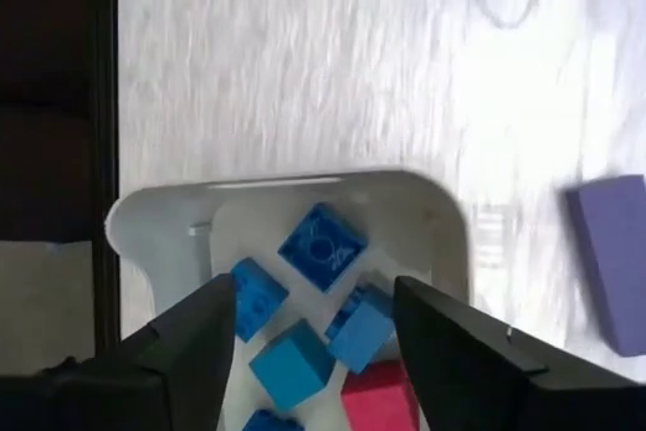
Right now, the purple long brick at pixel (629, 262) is 14.9 centimetres from the gripper tips.
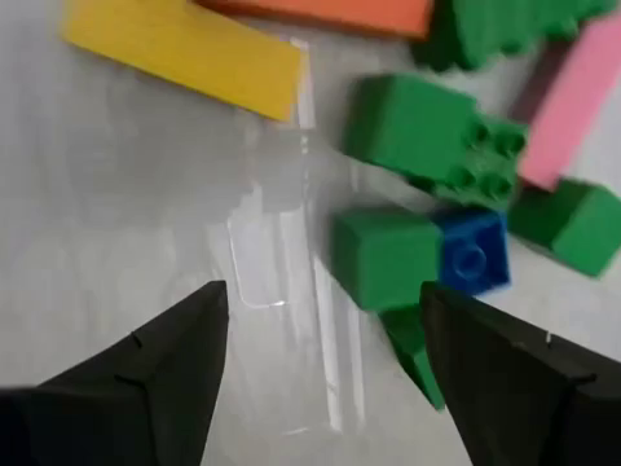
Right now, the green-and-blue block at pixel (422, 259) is 5.8 centimetres from the gripper tips.
